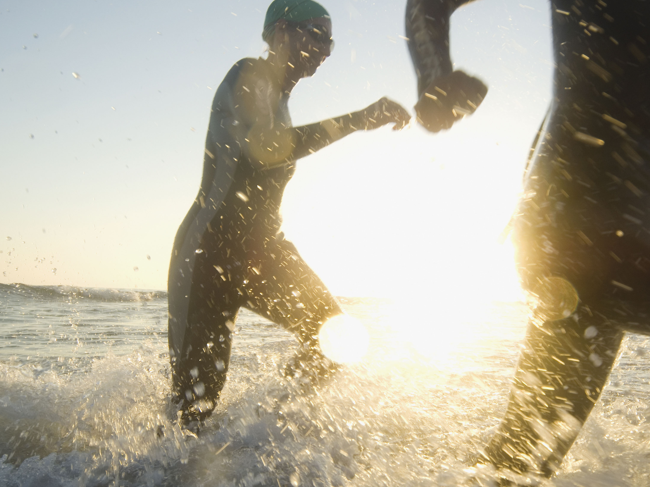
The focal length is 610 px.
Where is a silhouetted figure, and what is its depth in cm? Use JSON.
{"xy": [248, 214], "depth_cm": 205.7}
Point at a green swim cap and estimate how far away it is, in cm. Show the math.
Location: (291, 12)
Edges: (264, 20), (321, 4)
Span in the image = sqrt((321 - 264)**2 + (20 - 4)**2) = 59 px
Real span ~ 20.1 cm
Depth = focal length * real span / span in the image = 610 * 20.1 / 59 = 207.8 cm
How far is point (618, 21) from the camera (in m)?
0.940
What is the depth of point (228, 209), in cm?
200.2
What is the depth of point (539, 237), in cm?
99.2
